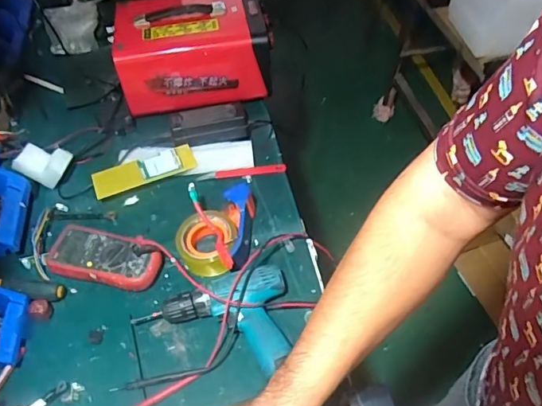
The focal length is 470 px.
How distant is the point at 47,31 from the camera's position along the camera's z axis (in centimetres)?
118.7

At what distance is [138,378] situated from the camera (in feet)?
2.156

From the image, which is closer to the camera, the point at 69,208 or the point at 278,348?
the point at 278,348

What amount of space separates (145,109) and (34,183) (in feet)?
1.039

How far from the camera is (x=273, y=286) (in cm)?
70.1

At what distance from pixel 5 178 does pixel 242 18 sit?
53.5cm

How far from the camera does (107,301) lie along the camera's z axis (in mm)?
757

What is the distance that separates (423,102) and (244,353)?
5.854 feet

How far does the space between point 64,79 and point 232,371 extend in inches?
31.80

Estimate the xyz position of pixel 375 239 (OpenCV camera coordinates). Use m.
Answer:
(0.087, 0.031, 0.392)

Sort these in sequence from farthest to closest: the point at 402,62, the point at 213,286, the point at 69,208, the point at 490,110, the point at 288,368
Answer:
the point at 402,62
the point at 69,208
the point at 213,286
the point at 288,368
the point at 490,110

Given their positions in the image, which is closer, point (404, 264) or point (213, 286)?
point (404, 264)

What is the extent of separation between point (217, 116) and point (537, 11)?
965 mm

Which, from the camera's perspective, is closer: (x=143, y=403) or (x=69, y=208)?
(x=143, y=403)

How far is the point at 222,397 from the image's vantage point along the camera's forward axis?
64.1 cm

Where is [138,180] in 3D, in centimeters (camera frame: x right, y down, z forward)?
(-24.3, -3.9, 87.2)

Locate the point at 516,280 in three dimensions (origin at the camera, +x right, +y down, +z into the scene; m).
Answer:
(0.157, 0.050, 0.297)

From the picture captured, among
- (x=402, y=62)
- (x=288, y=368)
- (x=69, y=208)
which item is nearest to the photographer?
(x=288, y=368)

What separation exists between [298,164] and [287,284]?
1.311 metres

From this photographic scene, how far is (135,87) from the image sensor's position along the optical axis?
1.022 metres

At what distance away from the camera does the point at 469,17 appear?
4.452 feet

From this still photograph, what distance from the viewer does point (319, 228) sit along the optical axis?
1.934 metres

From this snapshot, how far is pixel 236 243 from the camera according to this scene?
738mm
